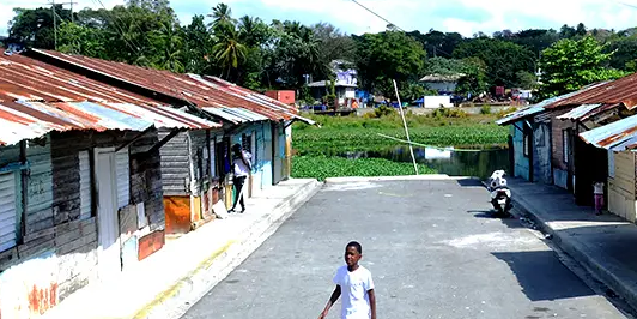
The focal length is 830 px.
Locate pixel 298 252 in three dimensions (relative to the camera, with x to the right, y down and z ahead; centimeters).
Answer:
(-38, 187, 1679)

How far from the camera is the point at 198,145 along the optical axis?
19.7 m

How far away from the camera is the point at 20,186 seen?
1071cm

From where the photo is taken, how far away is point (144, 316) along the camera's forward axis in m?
10.7

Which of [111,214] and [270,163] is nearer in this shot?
[111,214]

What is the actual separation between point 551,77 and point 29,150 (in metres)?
41.2

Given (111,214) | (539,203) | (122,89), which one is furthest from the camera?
(539,203)

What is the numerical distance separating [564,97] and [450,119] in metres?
49.3

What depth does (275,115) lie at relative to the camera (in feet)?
85.2

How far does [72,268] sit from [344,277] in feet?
18.7

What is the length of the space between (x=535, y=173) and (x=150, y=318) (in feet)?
74.5

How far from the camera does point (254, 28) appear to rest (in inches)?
3203

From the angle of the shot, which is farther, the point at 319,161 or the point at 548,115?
the point at 319,161

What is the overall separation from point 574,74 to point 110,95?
1421 inches

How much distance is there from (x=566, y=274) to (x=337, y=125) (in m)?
58.4

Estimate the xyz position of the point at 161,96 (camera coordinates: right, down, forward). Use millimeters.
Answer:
(-3277, -1324, 18049)

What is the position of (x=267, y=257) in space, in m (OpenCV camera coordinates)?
(-0.97, 1.90, 16.35)

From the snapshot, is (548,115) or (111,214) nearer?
(111,214)

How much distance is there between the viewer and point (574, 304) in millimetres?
11214

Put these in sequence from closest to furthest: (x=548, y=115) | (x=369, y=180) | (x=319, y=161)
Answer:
(x=548, y=115)
(x=369, y=180)
(x=319, y=161)

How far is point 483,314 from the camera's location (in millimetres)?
10755

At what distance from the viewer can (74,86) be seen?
14.6m

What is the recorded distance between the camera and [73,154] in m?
12.5
